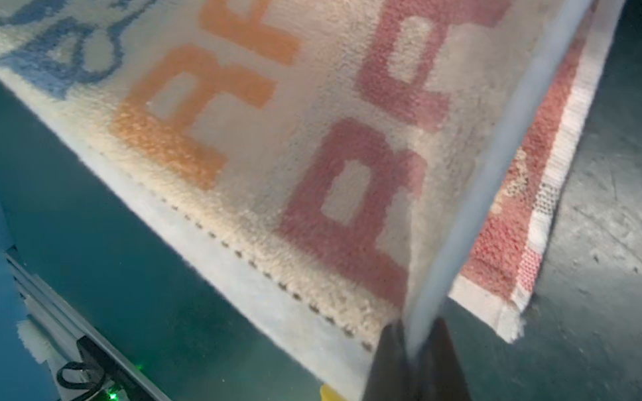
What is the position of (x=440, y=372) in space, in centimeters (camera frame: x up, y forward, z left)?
(-2.7, 8.2, -2.1)

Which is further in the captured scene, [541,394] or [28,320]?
[28,320]

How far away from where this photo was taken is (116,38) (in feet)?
0.477

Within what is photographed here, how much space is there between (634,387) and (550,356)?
0.028 metres

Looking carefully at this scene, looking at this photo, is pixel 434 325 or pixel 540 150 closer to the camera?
pixel 434 325

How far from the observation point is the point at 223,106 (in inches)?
5.02

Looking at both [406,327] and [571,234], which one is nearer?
[406,327]

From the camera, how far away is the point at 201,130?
127 mm

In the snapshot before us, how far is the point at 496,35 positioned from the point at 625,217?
0.072 meters

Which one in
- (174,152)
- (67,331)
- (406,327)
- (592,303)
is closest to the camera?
(406,327)

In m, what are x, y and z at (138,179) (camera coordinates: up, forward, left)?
(0.007, 0.130, 0.047)

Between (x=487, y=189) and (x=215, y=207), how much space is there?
6.6cm

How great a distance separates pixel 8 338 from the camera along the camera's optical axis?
81.8 centimetres

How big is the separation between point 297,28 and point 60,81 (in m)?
0.073

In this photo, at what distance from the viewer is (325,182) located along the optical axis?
11.1cm

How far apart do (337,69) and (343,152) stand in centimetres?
2.3

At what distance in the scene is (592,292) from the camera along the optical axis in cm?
14.5

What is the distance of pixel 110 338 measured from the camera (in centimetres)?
56.9

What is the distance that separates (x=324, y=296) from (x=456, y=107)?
0.159 ft

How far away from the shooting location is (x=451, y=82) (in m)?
0.102

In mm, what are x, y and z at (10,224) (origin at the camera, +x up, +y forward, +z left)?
(-16, 660, 379)

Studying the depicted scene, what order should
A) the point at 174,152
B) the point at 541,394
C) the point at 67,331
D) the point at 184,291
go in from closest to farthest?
the point at 174,152, the point at 541,394, the point at 184,291, the point at 67,331

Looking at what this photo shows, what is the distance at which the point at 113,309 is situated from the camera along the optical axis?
518 millimetres
